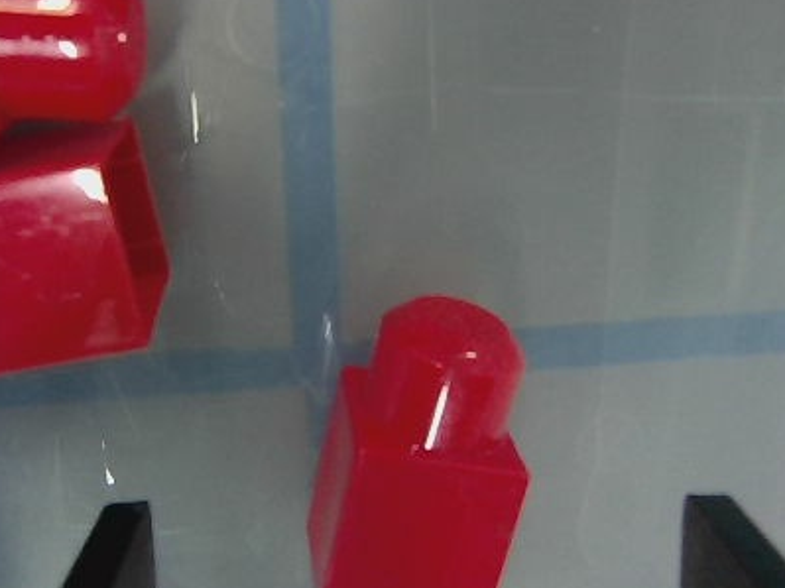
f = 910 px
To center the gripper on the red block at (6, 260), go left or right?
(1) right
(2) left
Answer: (2)
